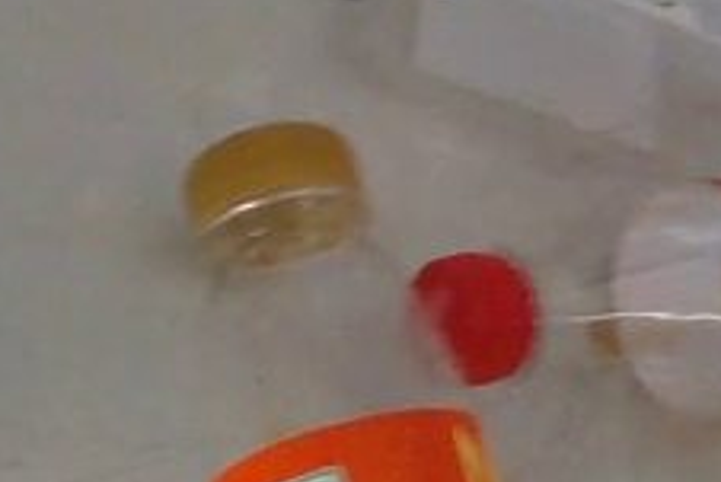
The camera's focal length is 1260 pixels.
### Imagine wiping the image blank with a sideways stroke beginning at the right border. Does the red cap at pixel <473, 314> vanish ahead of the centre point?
yes

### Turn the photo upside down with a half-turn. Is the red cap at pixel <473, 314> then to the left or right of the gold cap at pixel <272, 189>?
left

